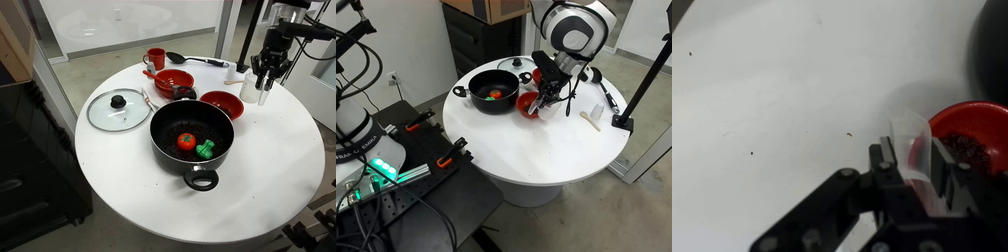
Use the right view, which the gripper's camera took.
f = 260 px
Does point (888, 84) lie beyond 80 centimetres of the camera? No
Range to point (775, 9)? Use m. Looks like 0.309 metres.
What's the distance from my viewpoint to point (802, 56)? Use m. I'd estimate 0.308 metres.
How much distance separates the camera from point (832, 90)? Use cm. 30.8 centimetres.
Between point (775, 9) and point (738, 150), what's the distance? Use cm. It's about 16.9 centimetres.
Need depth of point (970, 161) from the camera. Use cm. Approximately 30.0 centimetres.
